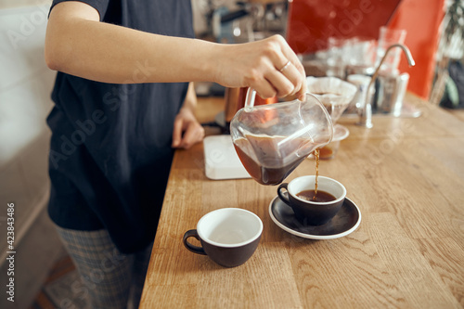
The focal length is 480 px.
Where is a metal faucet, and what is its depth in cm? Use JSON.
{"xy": [367, 105], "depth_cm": 113.9}
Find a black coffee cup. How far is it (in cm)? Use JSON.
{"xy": [226, 236], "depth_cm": 69.9}
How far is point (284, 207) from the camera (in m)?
0.767
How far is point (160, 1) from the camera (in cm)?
94.6
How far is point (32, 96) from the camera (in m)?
1.367
